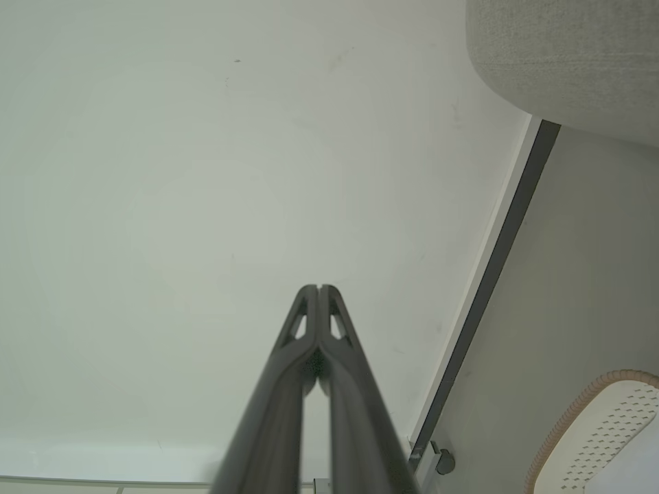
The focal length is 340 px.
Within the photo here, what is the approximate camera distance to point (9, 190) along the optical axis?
1.973 ft

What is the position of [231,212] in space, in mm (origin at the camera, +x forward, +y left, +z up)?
(666, 196, 69)

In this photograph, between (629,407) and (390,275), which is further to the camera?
(390,275)

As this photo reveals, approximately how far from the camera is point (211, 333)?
0.79m

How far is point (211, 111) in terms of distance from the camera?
1.911 ft

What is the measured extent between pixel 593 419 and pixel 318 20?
678 millimetres

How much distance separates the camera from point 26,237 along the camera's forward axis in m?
0.65

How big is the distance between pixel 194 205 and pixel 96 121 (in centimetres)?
20.8

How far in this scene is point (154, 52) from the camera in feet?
1.76

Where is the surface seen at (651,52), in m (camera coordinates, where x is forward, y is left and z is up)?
(0.171, -0.165, 0.101)

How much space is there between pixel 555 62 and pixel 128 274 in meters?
0.78

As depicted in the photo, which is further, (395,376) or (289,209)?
(395,376)

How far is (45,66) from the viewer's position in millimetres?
525

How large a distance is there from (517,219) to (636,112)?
55.2cm

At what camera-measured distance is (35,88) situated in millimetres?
537

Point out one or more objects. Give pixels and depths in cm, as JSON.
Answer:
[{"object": "basket", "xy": [612, 419], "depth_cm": 38.9}]

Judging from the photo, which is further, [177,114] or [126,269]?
[126,269]

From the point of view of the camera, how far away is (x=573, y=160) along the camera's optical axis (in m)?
0.61
